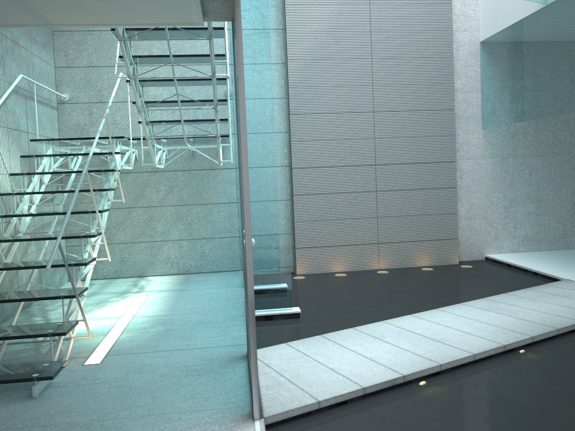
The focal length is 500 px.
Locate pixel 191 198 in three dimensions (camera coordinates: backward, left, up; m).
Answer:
(-5.80, 1.12, -0.01)

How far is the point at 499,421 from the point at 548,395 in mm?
415

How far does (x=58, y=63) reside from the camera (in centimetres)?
558

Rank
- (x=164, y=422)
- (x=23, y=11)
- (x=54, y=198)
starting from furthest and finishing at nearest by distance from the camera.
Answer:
1. (x=54, y=198)
2. (x=23, y=11)
3. (x=164, y=422)

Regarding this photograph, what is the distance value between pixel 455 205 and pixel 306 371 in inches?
152

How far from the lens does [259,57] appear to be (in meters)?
3.96

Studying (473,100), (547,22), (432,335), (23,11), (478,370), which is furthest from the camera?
(473,100)

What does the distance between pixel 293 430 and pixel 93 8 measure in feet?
7.55

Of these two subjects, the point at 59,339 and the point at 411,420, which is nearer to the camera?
the point at 411,420

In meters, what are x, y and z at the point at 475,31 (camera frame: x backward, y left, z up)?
(-6.13, -2.31, 2.06)

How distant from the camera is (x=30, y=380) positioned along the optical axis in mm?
2565

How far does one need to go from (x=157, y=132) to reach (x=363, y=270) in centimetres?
289

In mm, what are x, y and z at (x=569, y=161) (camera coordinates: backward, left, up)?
(-6341, -3595, 471)

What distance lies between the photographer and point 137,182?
5.72m

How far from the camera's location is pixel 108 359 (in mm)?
3103

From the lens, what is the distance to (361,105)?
5.81 metres

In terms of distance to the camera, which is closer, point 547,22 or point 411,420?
point 411,420

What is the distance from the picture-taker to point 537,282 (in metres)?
4.91

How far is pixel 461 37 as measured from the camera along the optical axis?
612cm

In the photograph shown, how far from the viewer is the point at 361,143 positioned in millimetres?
5839

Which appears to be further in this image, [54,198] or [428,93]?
[428,93]

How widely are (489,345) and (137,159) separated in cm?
420

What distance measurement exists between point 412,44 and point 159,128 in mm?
3118
